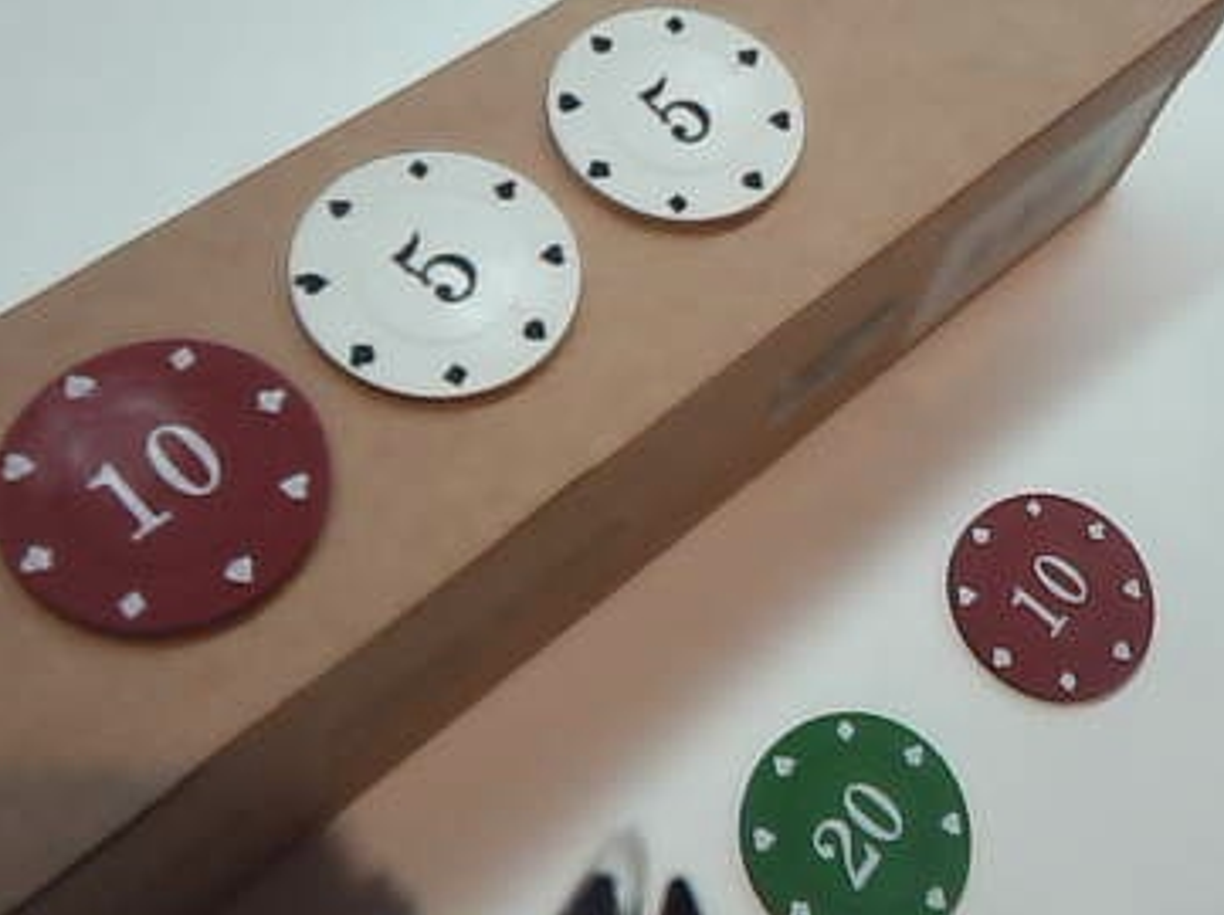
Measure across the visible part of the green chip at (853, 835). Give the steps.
Physical size ≈ 3.8 cm
Opposite edges: (740, 835), (968, 835)
Size in pixels = 968 - 740 = 228 px
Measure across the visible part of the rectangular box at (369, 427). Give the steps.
Physical size ≈ 8.5 cm
Opposite edges: (198, 208), (538, 643)
Size in pixels = √((538 - 198)² + (643 - 208)²) = 552 px
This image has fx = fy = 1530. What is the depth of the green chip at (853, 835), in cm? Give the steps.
Depth = focal length × physical size / size in pixels = 1530 × 3.8 / 228 = 25.5 cm
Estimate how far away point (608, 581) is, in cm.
25.6
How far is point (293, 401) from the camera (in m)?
0.197
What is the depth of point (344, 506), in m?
0.194
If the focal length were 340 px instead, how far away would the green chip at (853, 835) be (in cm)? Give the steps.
Depth = focal length × physical size / size in pixels = 340 × 3.8 / 228 = 5.7 cm
